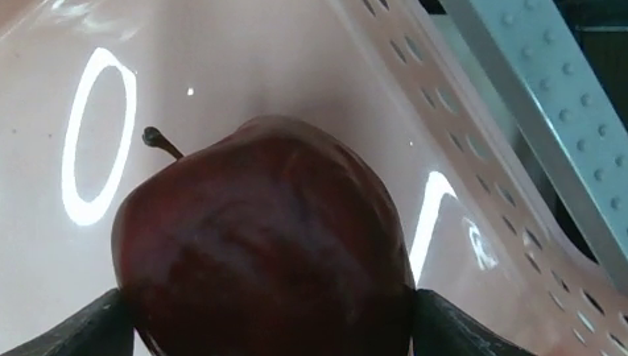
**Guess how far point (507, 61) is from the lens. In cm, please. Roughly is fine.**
10 centimetres

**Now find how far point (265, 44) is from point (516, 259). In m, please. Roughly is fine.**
0.11 metres

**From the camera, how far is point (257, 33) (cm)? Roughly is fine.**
17 centimetres

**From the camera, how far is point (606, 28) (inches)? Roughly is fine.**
5 inches

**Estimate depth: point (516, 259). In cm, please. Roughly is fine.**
19 centimetres

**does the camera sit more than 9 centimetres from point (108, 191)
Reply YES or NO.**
YES

